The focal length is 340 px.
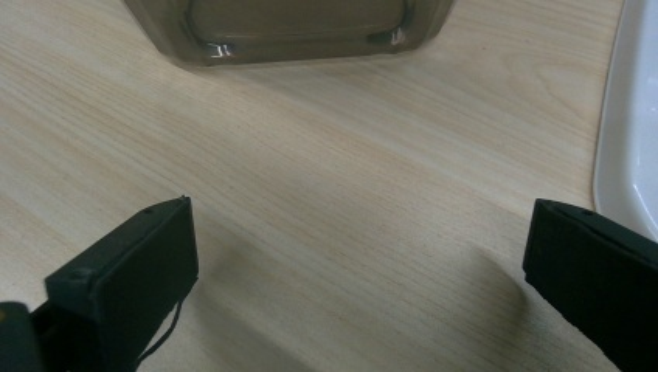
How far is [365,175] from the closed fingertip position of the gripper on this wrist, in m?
0.011

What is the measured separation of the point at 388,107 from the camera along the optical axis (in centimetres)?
13.0

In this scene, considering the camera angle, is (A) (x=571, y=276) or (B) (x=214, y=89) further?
(B) (x=214, y=89)

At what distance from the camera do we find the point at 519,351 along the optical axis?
0.299 feet

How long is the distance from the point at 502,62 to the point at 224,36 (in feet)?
0.383

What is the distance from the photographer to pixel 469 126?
4.97 inches

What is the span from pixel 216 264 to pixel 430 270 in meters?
0.065

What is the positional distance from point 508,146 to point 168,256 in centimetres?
11.5

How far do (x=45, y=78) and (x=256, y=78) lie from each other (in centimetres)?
8.7

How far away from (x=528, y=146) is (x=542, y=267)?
59mm

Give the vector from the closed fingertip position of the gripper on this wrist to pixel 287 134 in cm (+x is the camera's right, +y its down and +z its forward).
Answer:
(-2.4, -2.6, 1.2)

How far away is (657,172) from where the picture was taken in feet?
0.384

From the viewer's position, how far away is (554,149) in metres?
0.121

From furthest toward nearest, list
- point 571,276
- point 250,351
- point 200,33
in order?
point 200,33
point 250,351
point 571,276

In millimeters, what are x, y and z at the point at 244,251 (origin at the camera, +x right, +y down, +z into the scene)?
(-26, 20, 104)

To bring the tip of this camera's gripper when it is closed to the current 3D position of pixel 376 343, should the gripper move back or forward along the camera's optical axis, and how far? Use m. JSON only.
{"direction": "back", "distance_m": 0.020}

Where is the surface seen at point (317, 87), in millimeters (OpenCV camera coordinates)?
(-4, -39, 135)

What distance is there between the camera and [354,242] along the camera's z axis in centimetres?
10.5

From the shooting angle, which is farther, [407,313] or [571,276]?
[407,313]

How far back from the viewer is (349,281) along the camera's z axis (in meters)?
0.100

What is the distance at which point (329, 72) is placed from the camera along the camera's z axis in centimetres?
13.9

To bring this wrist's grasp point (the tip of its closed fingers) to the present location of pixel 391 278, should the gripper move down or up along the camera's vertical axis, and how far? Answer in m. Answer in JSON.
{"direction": "down", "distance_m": 0.021}

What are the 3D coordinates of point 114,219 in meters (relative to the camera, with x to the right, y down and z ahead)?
(-0.070, 0.011, 0.109)

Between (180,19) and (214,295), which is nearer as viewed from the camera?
(214,295)

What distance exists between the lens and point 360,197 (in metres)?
0.113

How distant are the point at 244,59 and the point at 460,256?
0.112 m

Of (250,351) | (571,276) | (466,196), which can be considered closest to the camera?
(571,276)
